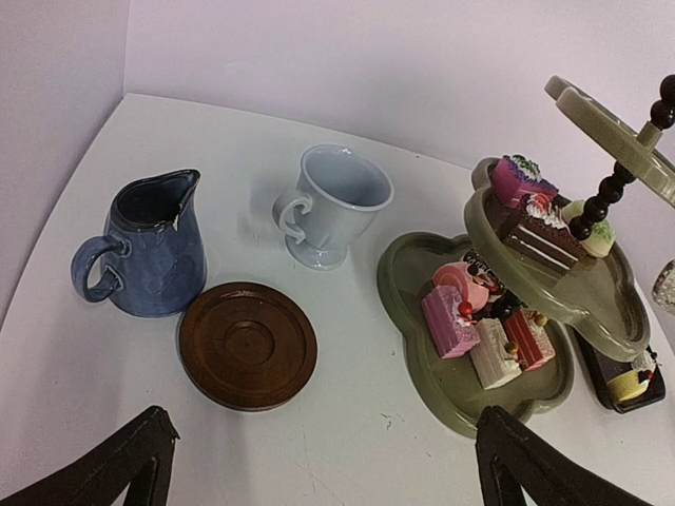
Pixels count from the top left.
Input: Tracing a straight line with your finger from the dark blue mug located at (151, 250) toward the pale mug located at (317, 227), do you move left or right?
Output: Right
Input: If the pale mug located at (317, 227) were pushed straight toward the dark blue mug located at (151, 250), which way would it move from the camera's view, left or right?
Output: Left
